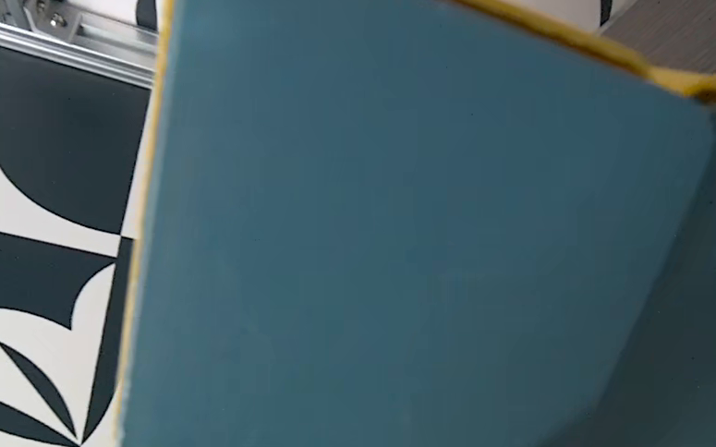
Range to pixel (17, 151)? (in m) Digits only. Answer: 0.524
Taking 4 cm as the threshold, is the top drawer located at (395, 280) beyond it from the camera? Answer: Yes
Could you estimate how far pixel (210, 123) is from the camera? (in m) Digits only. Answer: 0.073
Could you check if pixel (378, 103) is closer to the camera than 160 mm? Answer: Yes
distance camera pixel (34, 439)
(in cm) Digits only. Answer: 47.3
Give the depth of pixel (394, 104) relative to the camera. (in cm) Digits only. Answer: 7.5
